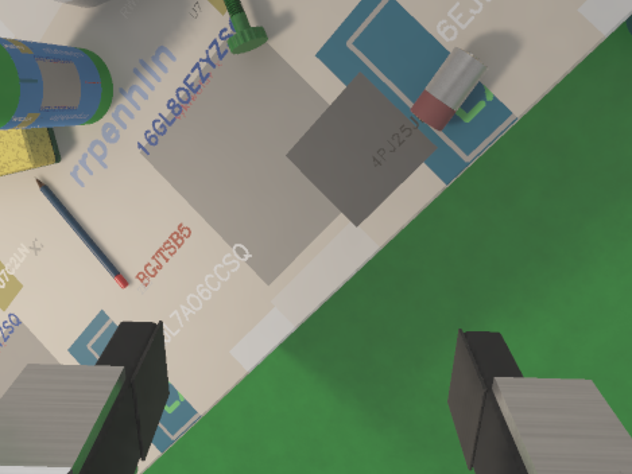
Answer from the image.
[request] does the pen at (82, 234) exceed 30 inches in distance from the camera
(Y/N)
[reply] N
[request] What's the z-distance of the spot at (309, 436) from the camera? Round it. Reply in plain English.
[reply] From the lens, the spot at (309, 436) is about 54 inches away.
[request] If I'm looking through this camera, how far away is the bolt at (241, 24)? Round it. Reply in plain English.
[reply] In this image, the depth of the bolt at (241, 24) is roughly 15 inches.
[request] How far from the battery at (449, 88) is the bolt at (241, 24)? Round it. Reply in plain English.
[reply] The direct distance between the bolt at (241, 24) and the battery at (449, 88) works out to 6 inches.
[request] Please report the distance between the lens and the battery at (449, 88). Round it. Reply in plain English.
[reply] The battery at (449, 88) lies at roughly 14 inches from the camera.
[request] I need to know: is the spot at (227, 279) over 33 inches from the camera? (Y/N)
[reply] N
[request] Checking: how far is the spot at (507, 272) from my camera right now? Round it. Reply in plain English.
[reply] From the viewpoint of this photo, the spot at (507, 272) is 45 inches away.
[request] the depth at the spot at (388, 451)? Round it. Reply in plain English.
[reply] Relative to the camera, the spot at (388, 451) sits at a depth of 52 inches.
